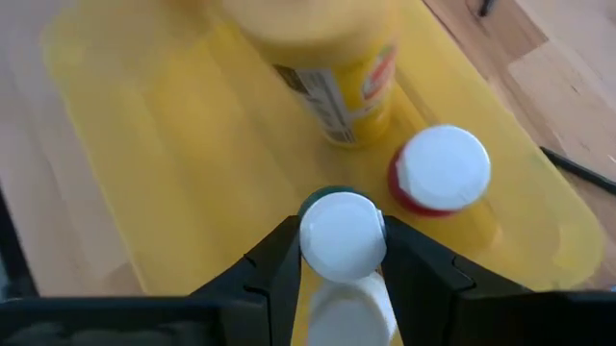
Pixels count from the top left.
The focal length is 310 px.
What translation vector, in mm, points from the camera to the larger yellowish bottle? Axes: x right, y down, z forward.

(2, -33, 76)

